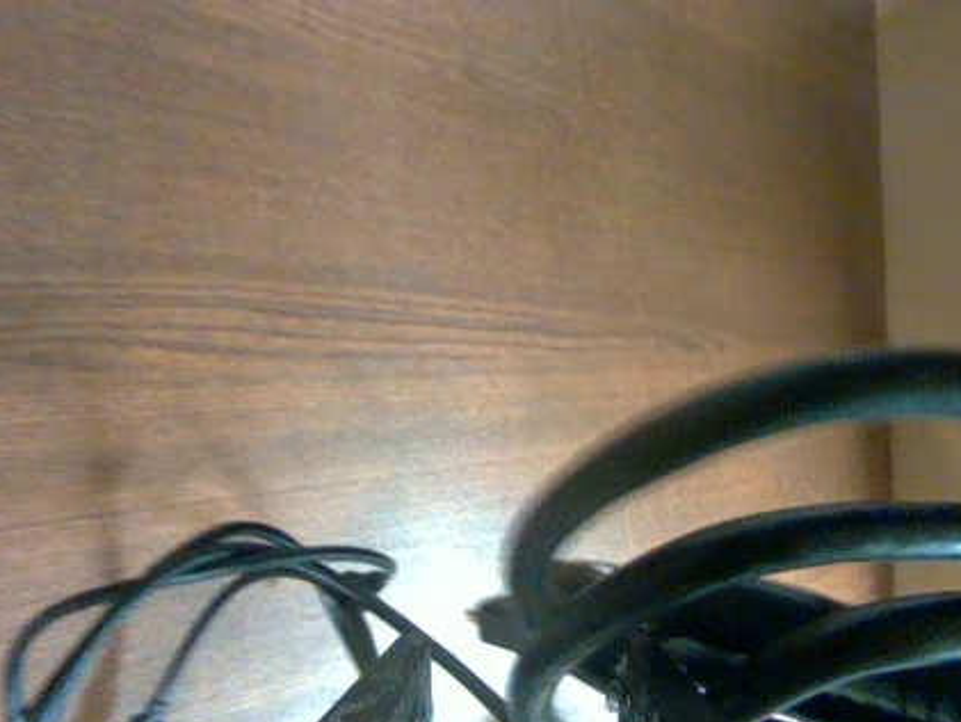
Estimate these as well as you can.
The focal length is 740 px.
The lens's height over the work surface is 36.7 cm.
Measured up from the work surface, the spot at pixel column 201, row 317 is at 0.0 cm.
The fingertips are 29.7 cm off the work surface.
